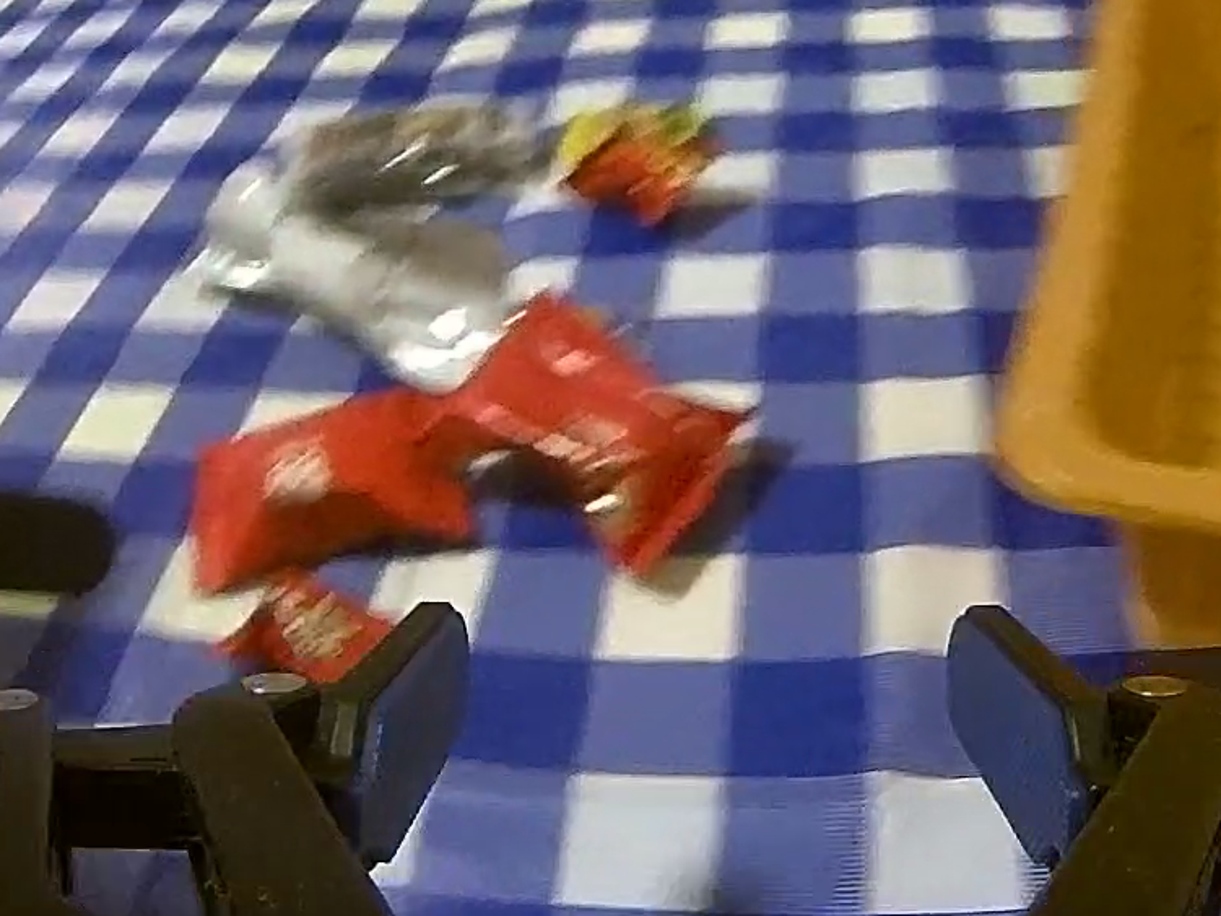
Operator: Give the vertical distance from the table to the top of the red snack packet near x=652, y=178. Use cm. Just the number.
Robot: 1.5
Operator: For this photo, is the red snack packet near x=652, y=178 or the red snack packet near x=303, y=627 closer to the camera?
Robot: red snack packet near x=303, y=627
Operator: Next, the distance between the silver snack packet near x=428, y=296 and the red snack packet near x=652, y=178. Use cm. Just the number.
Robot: 7.5
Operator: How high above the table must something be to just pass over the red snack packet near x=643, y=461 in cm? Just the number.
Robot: 2.4
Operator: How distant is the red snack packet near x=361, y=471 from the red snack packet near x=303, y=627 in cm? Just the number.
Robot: 4.1
